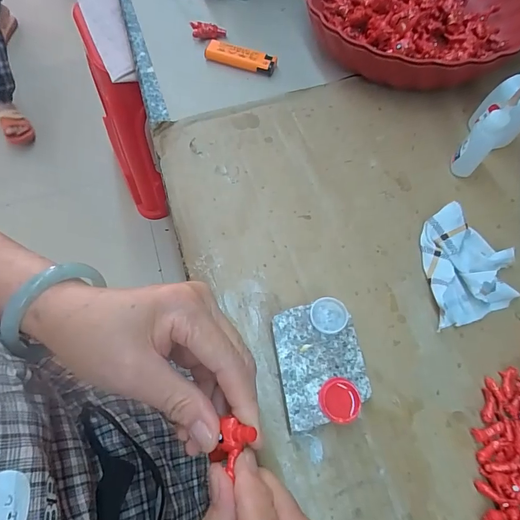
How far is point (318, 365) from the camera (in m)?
0.262
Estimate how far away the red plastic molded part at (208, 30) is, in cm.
43.6
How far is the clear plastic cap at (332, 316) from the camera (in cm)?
27.6
